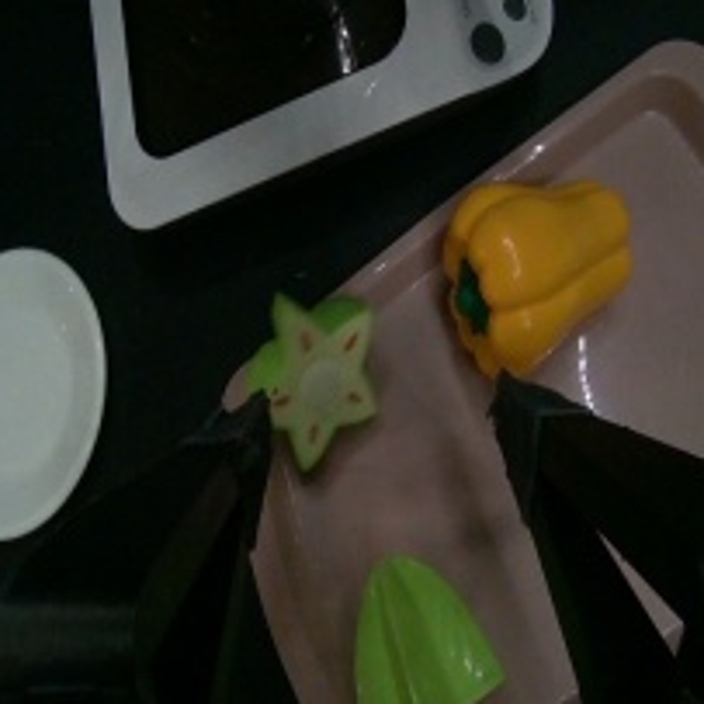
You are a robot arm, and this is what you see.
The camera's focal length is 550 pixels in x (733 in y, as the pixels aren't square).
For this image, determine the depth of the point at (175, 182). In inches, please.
8.1 inches.
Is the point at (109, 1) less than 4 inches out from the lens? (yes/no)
No.
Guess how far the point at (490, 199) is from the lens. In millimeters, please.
172 millimeters.
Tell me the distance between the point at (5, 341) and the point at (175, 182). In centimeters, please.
11.4 centimeters.
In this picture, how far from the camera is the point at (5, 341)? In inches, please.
10.0 inches.
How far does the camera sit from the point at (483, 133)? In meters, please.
0.219 meters.
